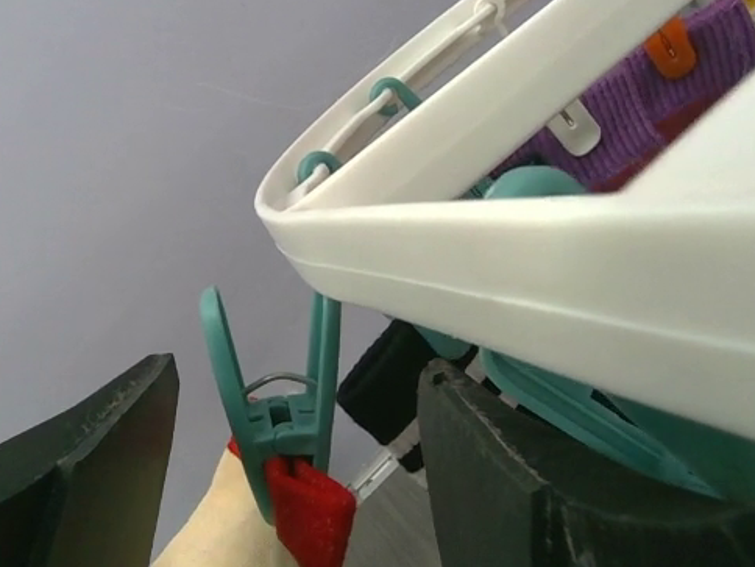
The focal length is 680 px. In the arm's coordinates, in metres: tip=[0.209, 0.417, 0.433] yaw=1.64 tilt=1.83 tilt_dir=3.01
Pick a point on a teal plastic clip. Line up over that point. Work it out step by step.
Teal plastic clip: pixel (261, 431)
Where the gripper would land: (321, 403)
Offset right in the picture: about -0.012 m
Offset up in the picture: about -0.006 m
Picture right, in the arm's axes = (cos(yaw), sin(yaw)) = (cos(1.64), sin(1.64)) = (-0.069, 0.998)
Picture up, in the arm's axes = (-sin(yaw), cos(yaw)) = (-0.998, -0.069)
Move = offset right * picture right + offset up * picture up = -0.012 * (-0.069, 0.998) + (-0.006) * (-0.998, -0.069) = (0.007, -0.012) m
Goal = tip + move = (0.209, 0.417) + (0.007, -0.012) = (0.216, 0.405) m
Length of the move = sqrt(0.007^2 + (-0.012)^2) = 0.014 m
Lined up to begin with (within 0.02 m)? 0.014 < 0.02, so yes
